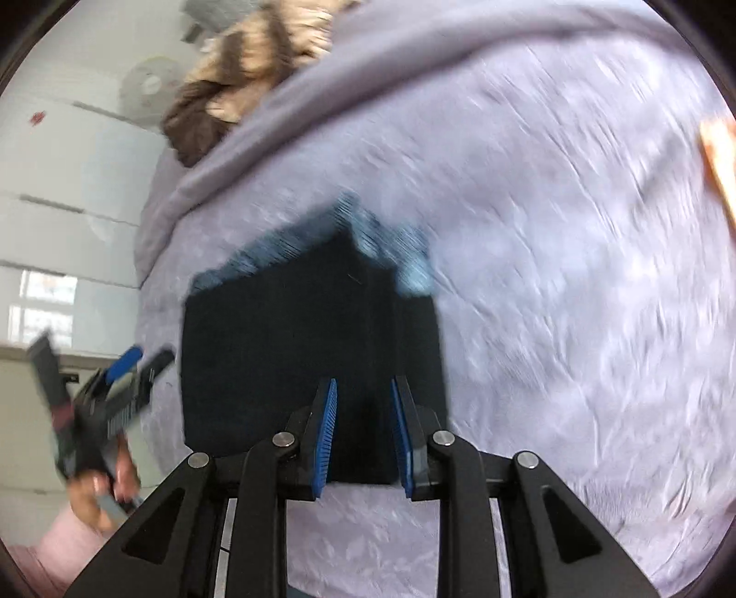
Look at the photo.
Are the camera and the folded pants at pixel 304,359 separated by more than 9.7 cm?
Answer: yes
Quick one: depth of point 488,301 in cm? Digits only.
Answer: 18.3
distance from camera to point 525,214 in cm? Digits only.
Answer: 17.2
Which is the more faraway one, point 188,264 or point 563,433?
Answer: point 188,264
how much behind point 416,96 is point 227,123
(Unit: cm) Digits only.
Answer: 16.8
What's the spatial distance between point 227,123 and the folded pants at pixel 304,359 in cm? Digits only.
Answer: 46.3
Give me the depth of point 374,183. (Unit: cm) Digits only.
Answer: 23.7
